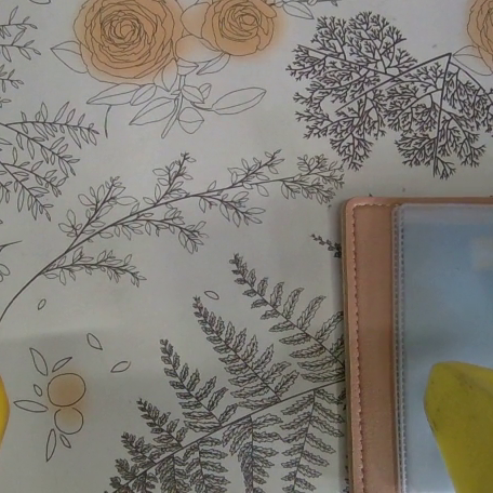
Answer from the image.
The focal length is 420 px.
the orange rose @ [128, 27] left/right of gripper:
left
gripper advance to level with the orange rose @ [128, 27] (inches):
4
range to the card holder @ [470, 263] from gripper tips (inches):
4
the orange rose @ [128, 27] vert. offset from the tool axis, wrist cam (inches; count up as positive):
+3
